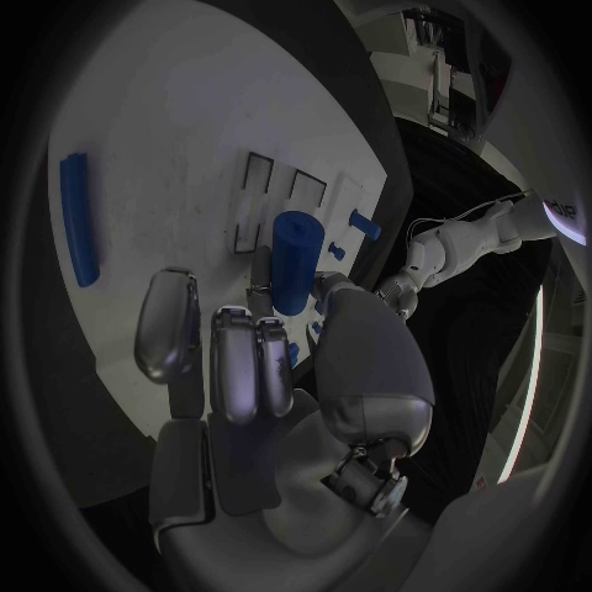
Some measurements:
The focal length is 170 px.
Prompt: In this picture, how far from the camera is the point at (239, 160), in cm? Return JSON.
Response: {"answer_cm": 9.3}

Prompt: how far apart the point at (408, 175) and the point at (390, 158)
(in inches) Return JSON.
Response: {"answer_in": 8.1}

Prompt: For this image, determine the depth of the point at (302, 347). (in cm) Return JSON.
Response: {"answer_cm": 34.7}

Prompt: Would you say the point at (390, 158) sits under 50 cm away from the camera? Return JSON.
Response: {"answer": true}

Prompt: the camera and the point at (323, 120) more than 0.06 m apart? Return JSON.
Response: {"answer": true}

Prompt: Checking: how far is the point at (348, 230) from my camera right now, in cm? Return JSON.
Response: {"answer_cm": 22.6}

